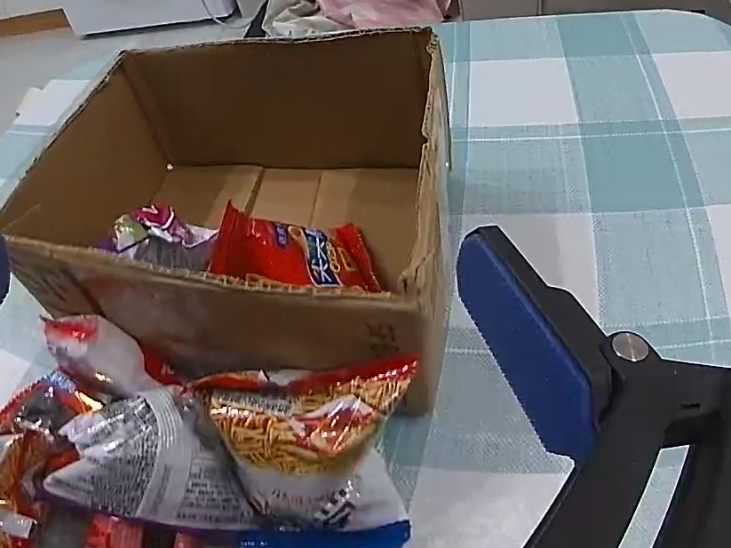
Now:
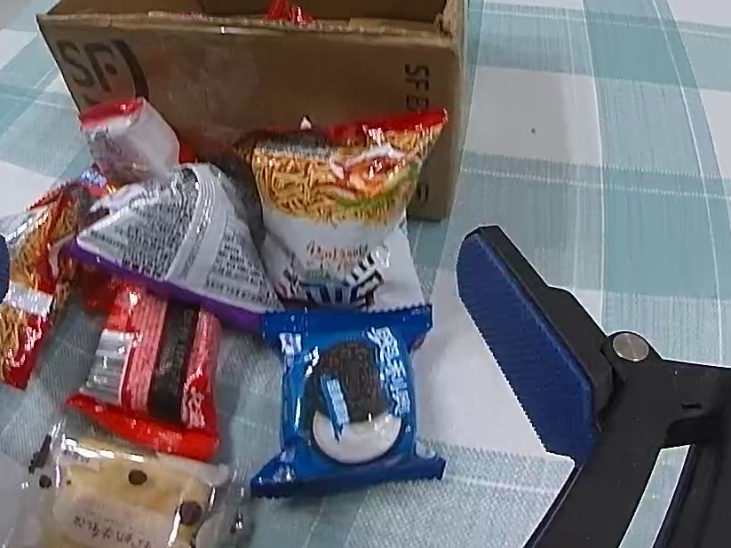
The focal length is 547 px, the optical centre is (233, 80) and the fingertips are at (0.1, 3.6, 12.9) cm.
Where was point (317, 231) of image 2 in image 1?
[281, 480]
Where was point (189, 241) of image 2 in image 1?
[154, 485]
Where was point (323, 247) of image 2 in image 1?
[289, 493]
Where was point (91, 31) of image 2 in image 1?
[34, 256]
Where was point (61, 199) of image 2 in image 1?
[26, 432]
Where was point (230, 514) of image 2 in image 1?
out of view
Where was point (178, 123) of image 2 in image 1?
[141, 334]
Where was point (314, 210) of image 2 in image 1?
[276, 463]
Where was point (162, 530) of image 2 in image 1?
out of view
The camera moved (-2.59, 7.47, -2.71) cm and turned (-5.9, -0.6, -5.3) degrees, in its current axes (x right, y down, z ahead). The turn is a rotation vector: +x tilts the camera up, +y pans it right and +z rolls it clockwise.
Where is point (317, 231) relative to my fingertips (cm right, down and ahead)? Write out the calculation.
In image 1: (281, 480)
Lens distortion: too large to triangulate
Estimated depth ≈ 20.5 cm
Right of the camera ≈ 3.3 cm
Down from the camera ≈ 5.9 cm
From the fingertips = (right, down, depth) - fingertips = (3.3, 5.9, 20.5) - (0.1, 3.6, 12.9) = (3.2, 2.3, 7.6) cm
Would the fingertips close on that exact spot? no
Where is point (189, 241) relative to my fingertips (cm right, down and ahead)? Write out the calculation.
In image 1: (154, 485)
Lens distortion: too large to triangulate
Estimated depth ≈ 21.6 cm
Right of the camera ≈ -1.8 cm
Down from the camera ≈ 6.5 cm
From the fingertips = (right, down, depth) - fingertips = (-1.8, 6.5, 21.6) - (0.1, 3.6, 12.9) = (-1.9, 2.9, 8.7) cm
Would the fingertips close on that exact spot? no
